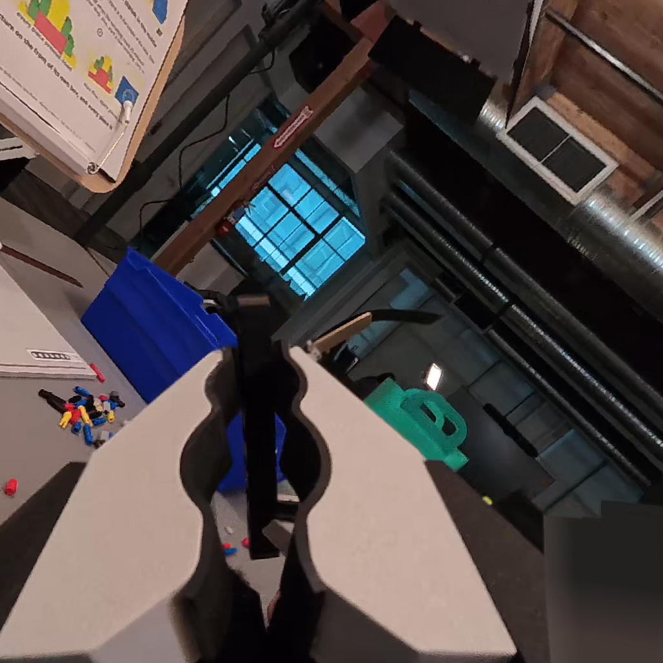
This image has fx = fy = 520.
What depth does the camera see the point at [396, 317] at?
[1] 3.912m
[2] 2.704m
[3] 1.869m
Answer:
3
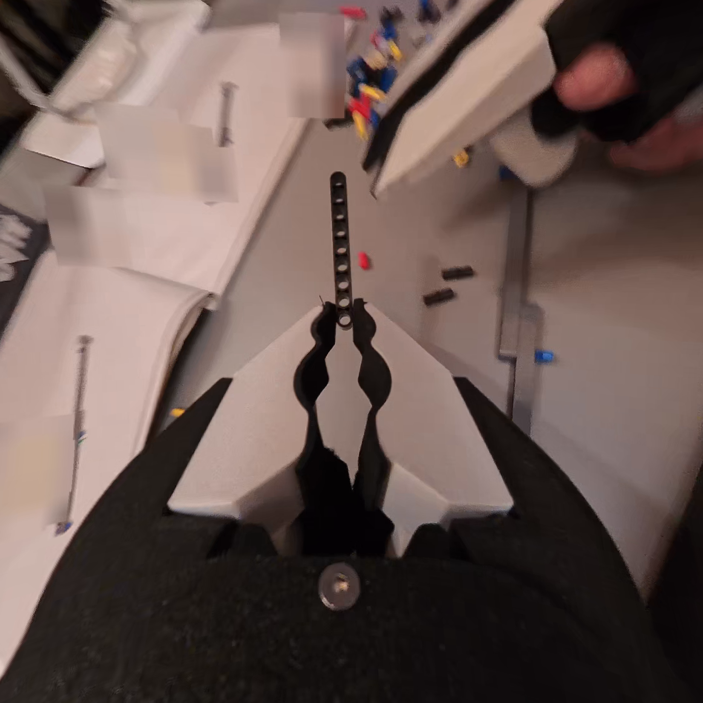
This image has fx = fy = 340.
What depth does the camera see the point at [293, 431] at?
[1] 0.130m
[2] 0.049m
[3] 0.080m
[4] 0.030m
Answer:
3
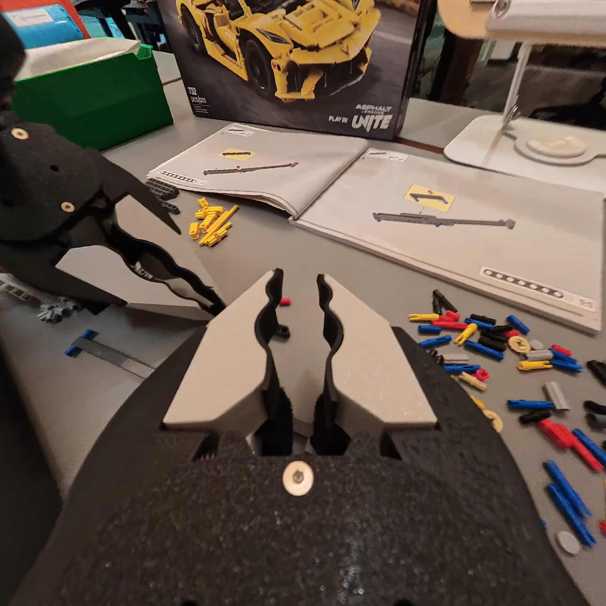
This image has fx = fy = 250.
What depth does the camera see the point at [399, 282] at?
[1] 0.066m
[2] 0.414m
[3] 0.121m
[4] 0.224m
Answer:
4
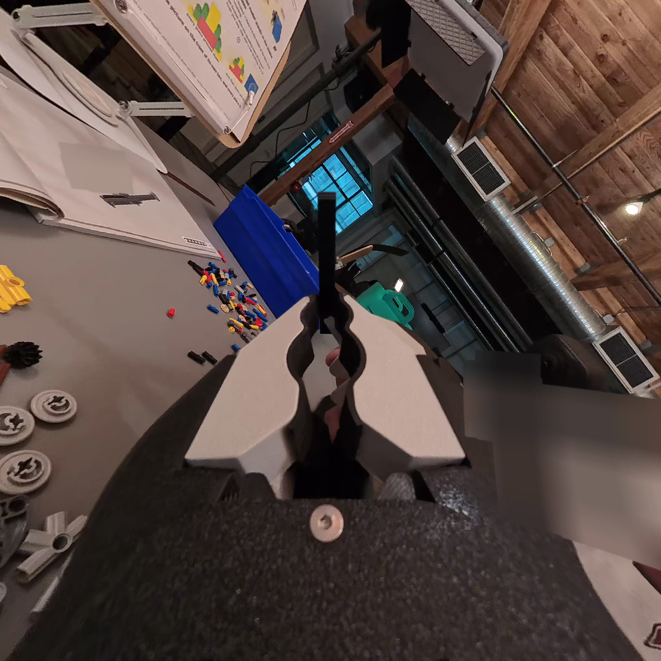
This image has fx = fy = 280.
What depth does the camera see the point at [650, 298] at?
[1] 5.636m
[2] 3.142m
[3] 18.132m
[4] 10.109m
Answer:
2
